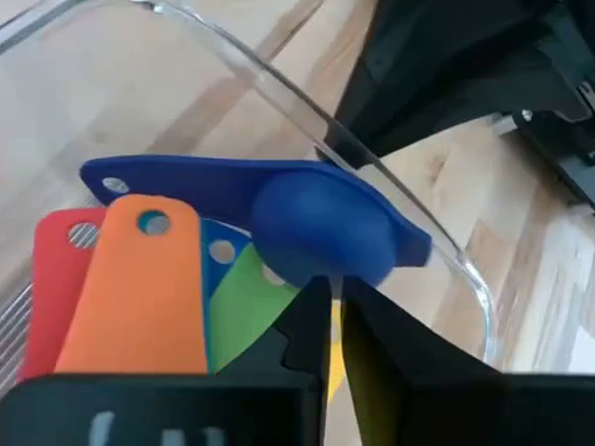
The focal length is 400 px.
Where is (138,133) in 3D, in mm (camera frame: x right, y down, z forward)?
(-76, -43, 193)

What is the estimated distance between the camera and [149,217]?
13.2 centimetres

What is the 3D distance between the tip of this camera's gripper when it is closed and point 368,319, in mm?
31

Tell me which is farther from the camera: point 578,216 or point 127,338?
point 578,216

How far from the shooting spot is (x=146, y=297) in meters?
0.113

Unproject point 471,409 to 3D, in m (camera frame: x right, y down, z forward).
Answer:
(0.018, 0.019, 0.041)

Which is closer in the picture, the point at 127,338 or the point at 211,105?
the point at 127,338

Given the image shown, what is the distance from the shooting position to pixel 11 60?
17.5cm

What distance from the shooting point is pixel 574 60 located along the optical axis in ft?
0.397

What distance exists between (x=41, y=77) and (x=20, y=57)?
1.1 centimetres

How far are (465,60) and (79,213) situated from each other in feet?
0.435

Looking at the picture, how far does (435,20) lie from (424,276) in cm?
17.3

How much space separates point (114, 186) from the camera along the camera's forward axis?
0.144m

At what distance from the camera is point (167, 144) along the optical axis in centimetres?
19.9

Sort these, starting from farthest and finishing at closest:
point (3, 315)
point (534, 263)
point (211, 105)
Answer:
point (534, 263) > point (211, 105) > point (3, 315)

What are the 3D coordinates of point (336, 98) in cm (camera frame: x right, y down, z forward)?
(2.5, -7.8, 25.3)

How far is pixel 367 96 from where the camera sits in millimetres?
134

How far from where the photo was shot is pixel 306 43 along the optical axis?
25.2 centimetres

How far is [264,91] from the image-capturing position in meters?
0.230

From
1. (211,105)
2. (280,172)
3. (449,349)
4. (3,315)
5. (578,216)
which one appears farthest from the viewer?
(578,216)

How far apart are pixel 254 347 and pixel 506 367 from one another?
26.7cm

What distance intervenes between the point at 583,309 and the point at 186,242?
341 millimetres

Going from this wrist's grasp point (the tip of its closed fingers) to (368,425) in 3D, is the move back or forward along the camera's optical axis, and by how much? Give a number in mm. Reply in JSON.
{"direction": "back", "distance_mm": 32}

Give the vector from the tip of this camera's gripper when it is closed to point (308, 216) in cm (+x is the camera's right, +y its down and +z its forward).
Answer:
(-0.8, -2.1, 1.0)

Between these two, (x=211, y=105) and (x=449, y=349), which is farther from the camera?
(x=211, y=105)

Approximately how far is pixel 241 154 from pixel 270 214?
102mm

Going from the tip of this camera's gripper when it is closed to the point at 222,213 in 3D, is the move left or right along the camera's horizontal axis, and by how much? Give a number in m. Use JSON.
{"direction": "left", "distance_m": 0.037}
